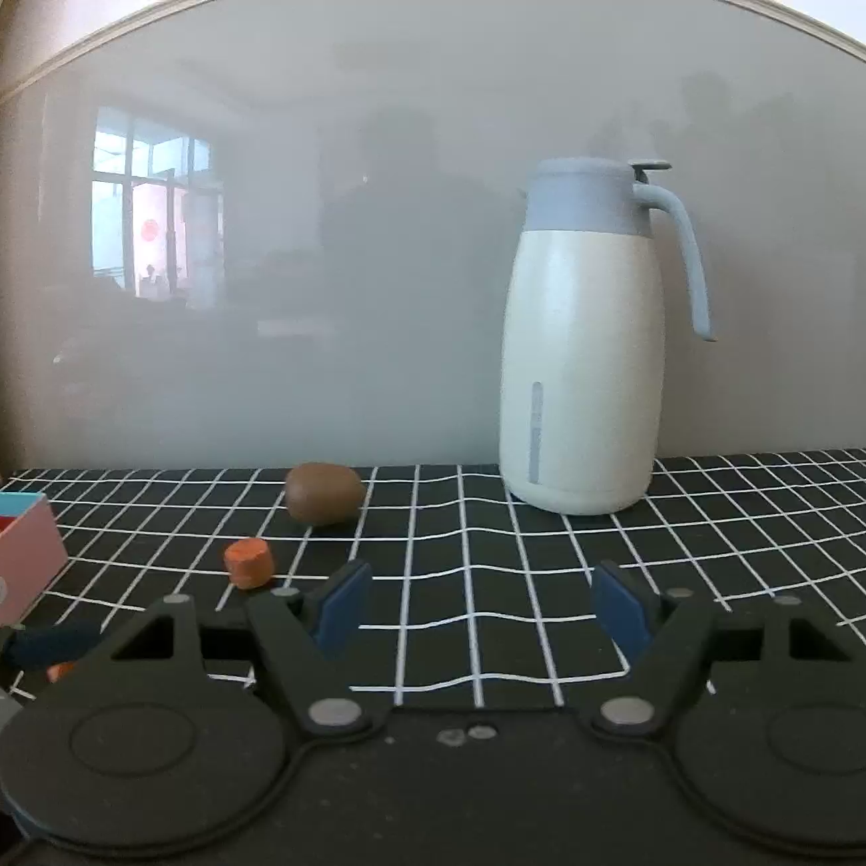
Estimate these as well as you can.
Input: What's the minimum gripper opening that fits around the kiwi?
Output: 61 mm.
